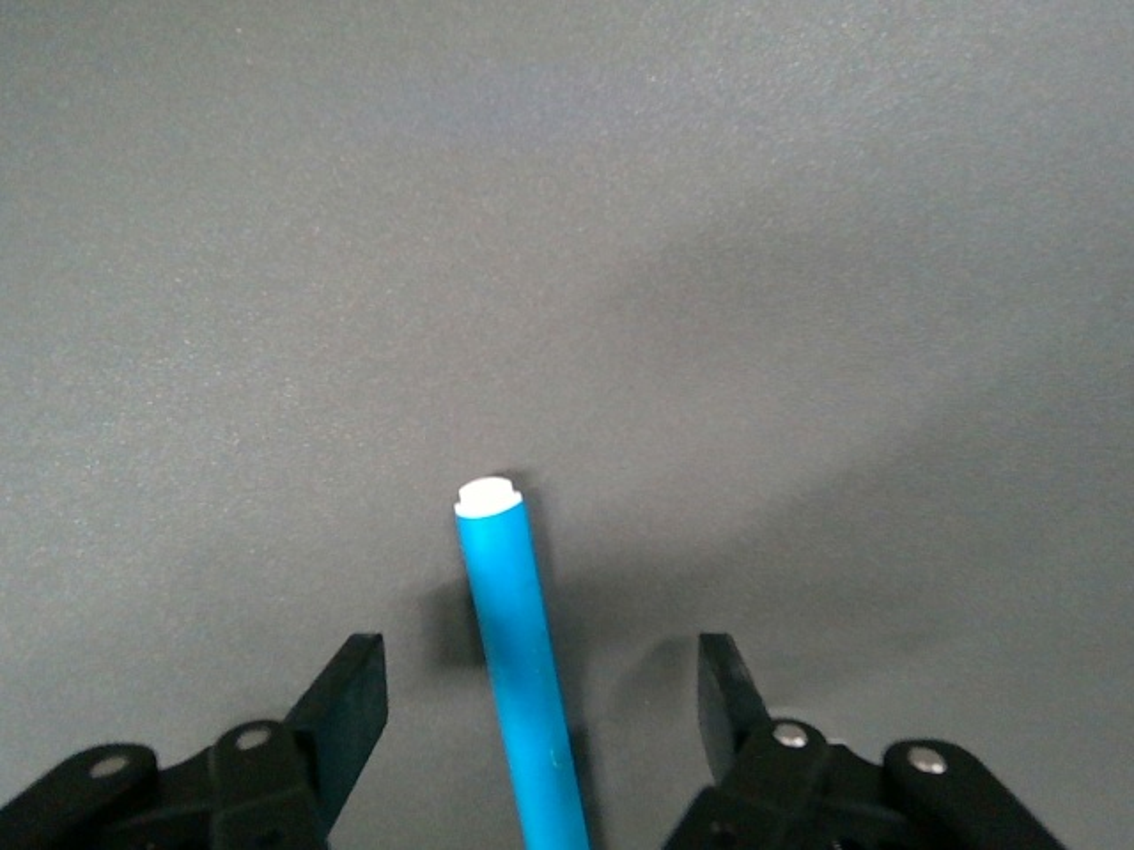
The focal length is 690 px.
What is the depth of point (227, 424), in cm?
15.9
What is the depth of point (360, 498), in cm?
16.2
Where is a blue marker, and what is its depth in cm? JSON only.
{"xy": [521, 672], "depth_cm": 15.5}
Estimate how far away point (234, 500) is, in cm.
16.2
